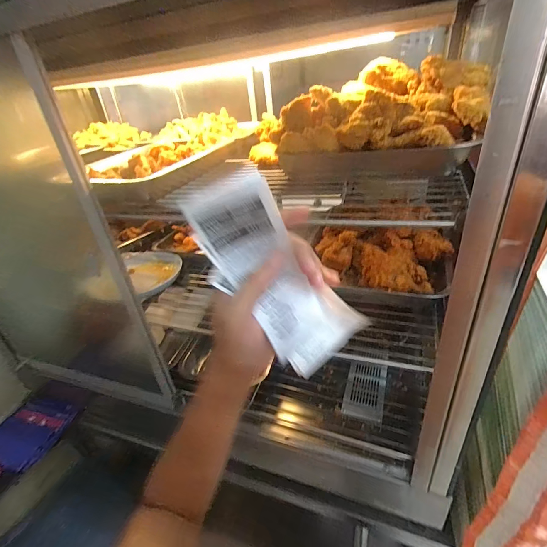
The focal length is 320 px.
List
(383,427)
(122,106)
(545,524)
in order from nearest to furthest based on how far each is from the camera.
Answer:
1. (545,524)
2. (383,427)
3. (122,106)

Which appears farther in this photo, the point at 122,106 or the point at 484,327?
the point at 122,106

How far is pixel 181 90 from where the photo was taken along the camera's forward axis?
2.961 ft

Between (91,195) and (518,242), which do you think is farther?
(91,195)

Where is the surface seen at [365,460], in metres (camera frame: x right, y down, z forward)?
(0.160, 0.327, 0.561)

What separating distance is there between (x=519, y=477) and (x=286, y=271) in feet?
1.319

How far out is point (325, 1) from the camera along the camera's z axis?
748 millimetres

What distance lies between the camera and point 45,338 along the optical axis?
2.783 ft

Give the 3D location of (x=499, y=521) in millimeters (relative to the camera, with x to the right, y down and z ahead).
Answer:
(316, 348, 451)

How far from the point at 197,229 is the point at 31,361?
874 millimetres

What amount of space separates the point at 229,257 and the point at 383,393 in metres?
0.570

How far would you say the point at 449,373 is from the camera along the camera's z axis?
15.16 inches

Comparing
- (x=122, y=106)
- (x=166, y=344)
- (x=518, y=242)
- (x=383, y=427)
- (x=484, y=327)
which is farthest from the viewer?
(x=122, y=106)

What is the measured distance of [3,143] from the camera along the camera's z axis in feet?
2.723

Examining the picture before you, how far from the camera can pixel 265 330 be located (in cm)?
24.8

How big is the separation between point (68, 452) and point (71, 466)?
47 mm

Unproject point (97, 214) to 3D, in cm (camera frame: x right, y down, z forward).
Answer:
(-26.3, -8.8, 47.8)

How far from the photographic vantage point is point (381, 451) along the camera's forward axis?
1.802 feet

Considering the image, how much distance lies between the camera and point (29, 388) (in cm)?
85.2

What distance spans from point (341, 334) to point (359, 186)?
1.106 feet

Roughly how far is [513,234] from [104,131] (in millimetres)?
930

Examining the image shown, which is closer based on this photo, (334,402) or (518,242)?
(518,242)

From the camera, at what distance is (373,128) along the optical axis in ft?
1.343
